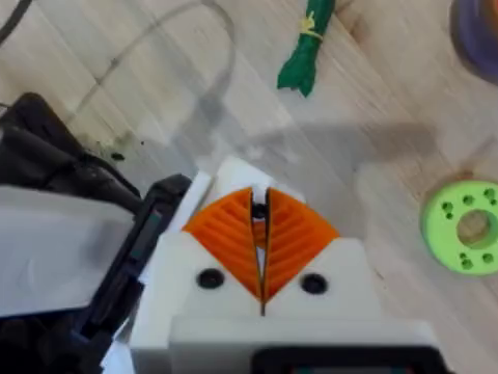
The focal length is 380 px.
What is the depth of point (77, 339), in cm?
22.0
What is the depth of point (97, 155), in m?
0.408
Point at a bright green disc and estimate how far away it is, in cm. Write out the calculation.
Position in the image: (479, 259)
Opposite edges: (474, 181), (474, 274)
Size in the image = 274 - 181 = 93 px
True size ≈ 8.8 cm
Depth = focal length * true size / size in the image = 380 * 8.8 / 93 = 36.0 cm
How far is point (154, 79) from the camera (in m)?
0.391
